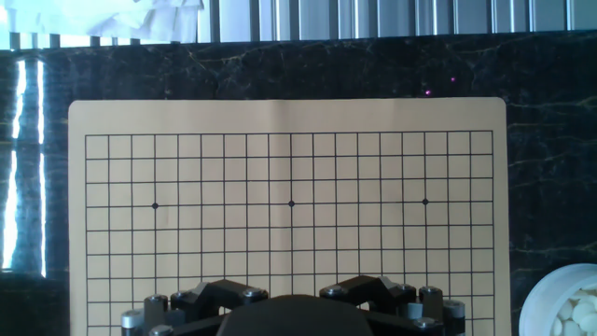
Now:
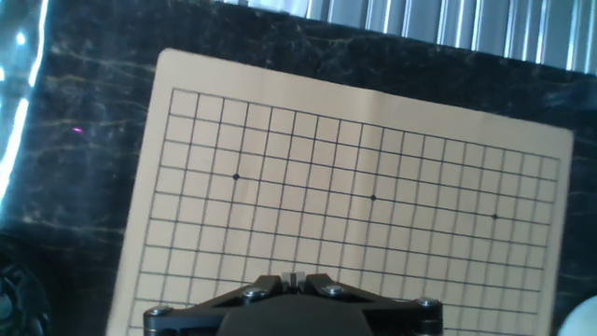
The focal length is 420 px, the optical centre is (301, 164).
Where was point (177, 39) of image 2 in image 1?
[82, 90]
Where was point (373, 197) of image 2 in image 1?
[291, 203]
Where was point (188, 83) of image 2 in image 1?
[98, 128]
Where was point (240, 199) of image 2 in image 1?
[162, 225]
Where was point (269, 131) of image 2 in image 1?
[178, 157]
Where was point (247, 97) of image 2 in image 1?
[153, 130]
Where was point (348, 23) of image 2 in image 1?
[239, 39]
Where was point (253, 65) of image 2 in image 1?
[154, 99]
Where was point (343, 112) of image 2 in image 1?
[248, 126]
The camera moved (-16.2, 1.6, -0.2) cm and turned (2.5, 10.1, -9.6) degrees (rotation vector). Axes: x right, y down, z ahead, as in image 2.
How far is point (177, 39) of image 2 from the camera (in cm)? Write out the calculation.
Same point in image 1: (82, 90)
Lens distortion: small
With the camera's turn undone = (82, 90) rotated by (-2.5, -10.1, 9.6) degrees = (-3, 56)
Parallax in x = -3 - 177 = -180 px
Pixels from centre = -3 - 301 = -304 px
Depth = (focal length × move right - pixels from centre × move ahead) / parallax = (420 × (-16.2) - (-304) × (-0.2)) / (-180) = (-6804 - 60.8) / (-180) = -6864.8 / (-180) = 38.1 cm
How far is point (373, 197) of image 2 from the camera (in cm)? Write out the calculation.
Same point in image 1: (291, 203)
Lens distortion: small
With the camera's turn undone = (291, 203) rotated by (-2.5, -10.1, 9.6) degrees = (208, 214)
Parallax in x = 208 - 373 = -165 px
Pixels from centre = 208 - 301 = -93 px
Depth = (focal length × move right - pixels from centre × move ahead) / parallax = (420 × (-16.2) - (-93) × (-0.2)) / (-165) = (-6804 - 18.6) / (-165) = -6822.6 / (-165) = 41.3 cm
